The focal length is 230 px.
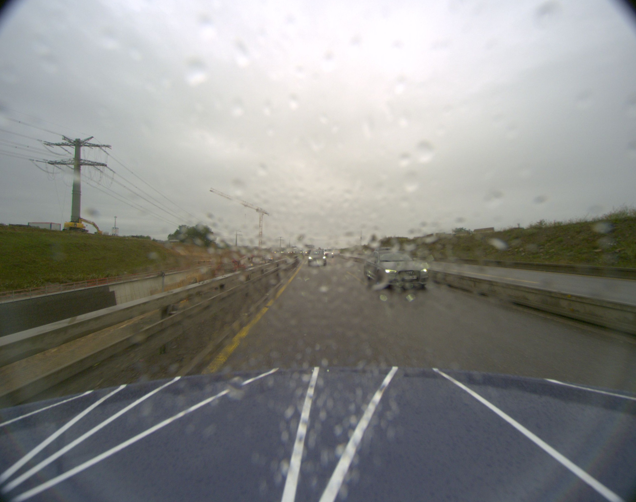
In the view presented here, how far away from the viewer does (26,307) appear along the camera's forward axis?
1210 inches

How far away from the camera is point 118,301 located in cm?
4461

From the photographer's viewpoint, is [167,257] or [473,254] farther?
[167,257]

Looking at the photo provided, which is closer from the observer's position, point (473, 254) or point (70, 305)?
point (473, 254)

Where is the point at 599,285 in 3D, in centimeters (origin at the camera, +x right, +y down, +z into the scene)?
(1064, 130, 875)

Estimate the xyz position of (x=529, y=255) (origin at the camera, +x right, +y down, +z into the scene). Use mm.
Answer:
(19784, 449, 21626)

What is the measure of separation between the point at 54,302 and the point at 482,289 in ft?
170

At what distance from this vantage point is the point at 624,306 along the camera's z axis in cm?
603

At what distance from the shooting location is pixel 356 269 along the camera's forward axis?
1794cm

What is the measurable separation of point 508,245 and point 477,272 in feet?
52.9

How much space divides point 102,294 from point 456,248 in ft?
197

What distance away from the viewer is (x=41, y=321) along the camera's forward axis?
105 feet

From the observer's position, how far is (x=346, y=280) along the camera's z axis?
11797mm

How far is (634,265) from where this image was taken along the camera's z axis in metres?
13.7

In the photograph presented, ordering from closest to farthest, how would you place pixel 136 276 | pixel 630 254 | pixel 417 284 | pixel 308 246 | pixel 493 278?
pixel 417 284
pixel 493 278
pixel 630 254
pixel 136 276
pixel 308 246

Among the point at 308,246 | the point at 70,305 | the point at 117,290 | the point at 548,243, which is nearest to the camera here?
the point at 548,243

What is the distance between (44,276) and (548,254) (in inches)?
2601

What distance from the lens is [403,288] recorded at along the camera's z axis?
30.0ft

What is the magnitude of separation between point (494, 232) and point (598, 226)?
470 inches

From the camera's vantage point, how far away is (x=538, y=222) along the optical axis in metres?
25.7

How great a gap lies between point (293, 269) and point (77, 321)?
135 ft

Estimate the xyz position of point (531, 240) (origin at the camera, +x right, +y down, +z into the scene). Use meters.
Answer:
(21.90, -1.07, 23.72)

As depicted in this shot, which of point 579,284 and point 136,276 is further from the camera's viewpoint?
point 136,276
